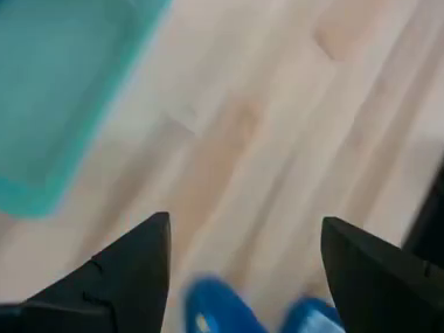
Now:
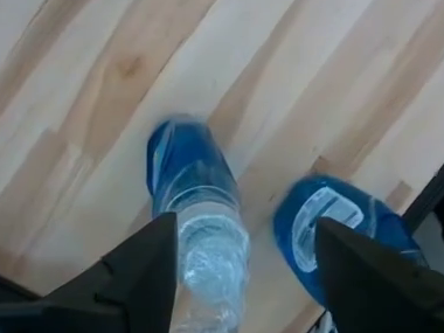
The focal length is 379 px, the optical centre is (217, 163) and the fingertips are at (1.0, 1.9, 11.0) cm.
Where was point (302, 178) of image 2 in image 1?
[295, 300]
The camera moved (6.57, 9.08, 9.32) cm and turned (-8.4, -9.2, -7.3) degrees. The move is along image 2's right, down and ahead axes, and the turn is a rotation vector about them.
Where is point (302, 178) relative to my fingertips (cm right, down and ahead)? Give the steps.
Same point in image 1: (295, 300)
Lens distortion: small
Without the rotation = (295, 300) rotated by (8.4, 9.2, 7.3) degrees = (341, 257)
Disparity in y = 257 - 178 = 79 px
Pixels from centre = 257 - 163 = 94 px
Depth = (focal length * move down - pixels from centre * move ahead) / disparity = (379 * 9.08 - 94 * 9.32) / 79 = (3441.32 - 876.08) / 79 = 2565.24 / 79 = 32.5 cm
Right of the camera = (x - centre x) * depth / focal length = (302 - 217) * 32.5 / 379 = 7.3 cm
Down from the camera = (y - centre y) * depth / focal length = (178 - 163) * 32.5 / 379 = 1.3 cm
From the fingertips = (right, down, depth) - fingertips = (7.3, 1.3, 32.5) - (1.0, 1.9, 11.0) = (6.3, -0.6, 21.5) cm
Would the fingertips close on that exact spot? no
